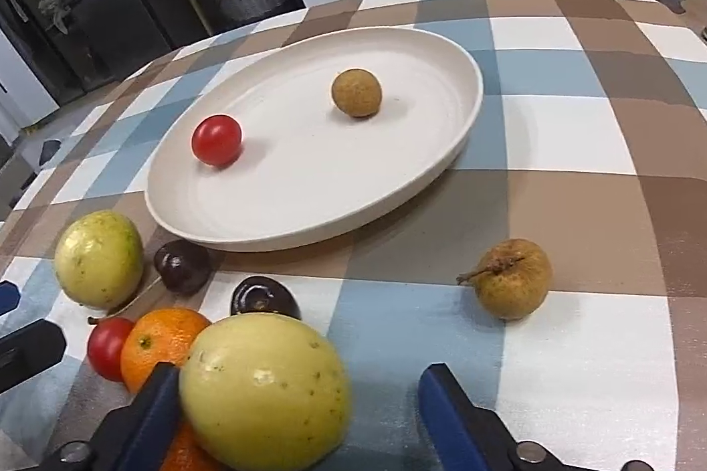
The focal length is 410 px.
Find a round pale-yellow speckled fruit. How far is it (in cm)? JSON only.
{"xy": [261, 386], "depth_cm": 9.6}
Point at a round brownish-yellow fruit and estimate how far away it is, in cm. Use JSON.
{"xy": [354, 90], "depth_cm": 20.7}
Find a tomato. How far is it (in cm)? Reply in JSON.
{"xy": [217, 138], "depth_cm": 22.6}
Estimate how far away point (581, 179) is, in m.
0.148
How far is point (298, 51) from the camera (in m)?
0.273
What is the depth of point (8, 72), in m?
2.220
